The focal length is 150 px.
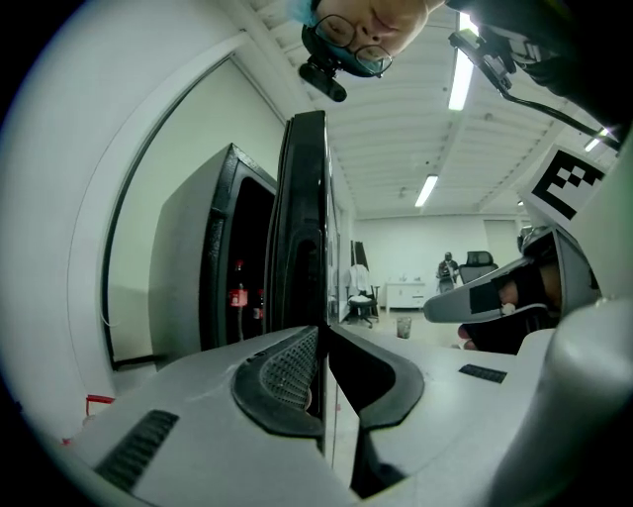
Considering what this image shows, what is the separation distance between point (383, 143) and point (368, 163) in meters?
0.60

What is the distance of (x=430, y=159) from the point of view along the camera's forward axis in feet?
7.55

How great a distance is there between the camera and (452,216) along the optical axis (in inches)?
141.03

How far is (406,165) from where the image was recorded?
8.566 feet

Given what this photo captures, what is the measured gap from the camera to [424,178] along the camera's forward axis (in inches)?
114.80

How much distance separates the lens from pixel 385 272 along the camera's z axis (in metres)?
4.01

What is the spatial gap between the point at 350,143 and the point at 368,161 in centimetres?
62.6

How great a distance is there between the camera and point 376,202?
4.32 m

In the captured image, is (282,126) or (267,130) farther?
(282,126)

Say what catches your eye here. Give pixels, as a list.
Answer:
- door (304, 219)

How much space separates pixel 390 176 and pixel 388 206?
5.129ft

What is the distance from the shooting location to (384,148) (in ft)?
7.34

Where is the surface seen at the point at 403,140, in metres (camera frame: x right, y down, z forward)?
(1.431, -1.935, 1.991)

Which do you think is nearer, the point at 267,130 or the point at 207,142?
the point at 207,142

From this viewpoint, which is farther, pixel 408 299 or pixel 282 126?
pixel 408 299

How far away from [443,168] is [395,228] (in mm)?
2070

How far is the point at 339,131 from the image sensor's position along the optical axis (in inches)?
77.28

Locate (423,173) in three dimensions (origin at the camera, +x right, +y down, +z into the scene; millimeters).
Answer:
(2377, -1811, 2753)
